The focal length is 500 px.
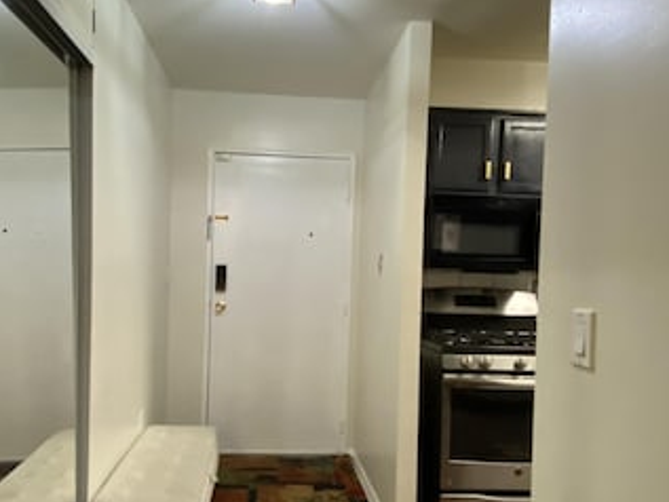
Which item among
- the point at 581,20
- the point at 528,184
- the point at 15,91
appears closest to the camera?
the point at 581,20

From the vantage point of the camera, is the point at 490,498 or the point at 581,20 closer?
the point at 581,20

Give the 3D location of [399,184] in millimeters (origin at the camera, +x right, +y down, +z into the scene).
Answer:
(304, -315, 2533)

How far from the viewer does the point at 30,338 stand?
5.05ft

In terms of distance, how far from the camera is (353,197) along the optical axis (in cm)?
360

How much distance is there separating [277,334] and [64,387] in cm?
190

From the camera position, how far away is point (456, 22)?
2.54m

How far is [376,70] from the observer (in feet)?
10.3

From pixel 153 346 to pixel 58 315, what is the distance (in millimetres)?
1289

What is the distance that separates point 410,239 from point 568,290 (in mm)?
1352

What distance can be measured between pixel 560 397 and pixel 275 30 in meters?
2.22

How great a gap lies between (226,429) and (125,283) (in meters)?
1.62

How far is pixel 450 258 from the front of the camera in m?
3.06

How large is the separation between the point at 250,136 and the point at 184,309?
1298 mm

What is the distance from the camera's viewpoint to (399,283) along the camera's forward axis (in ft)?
8.03

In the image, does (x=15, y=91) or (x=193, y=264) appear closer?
(x=15, y=91)

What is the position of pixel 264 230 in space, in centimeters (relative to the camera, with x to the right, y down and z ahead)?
(-52, -12, 352)

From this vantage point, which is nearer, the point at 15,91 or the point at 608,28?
the point at 608,28

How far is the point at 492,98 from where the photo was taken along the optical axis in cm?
308

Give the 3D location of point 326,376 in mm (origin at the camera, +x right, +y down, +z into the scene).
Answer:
(-85, 922, 3547)

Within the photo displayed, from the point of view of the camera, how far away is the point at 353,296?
141 inches

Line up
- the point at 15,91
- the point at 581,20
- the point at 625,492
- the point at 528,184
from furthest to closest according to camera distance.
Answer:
the point at 528,184 → the point at 15,91 → the point at 581,20 → the point at 625,492

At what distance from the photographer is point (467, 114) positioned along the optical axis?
119 inches
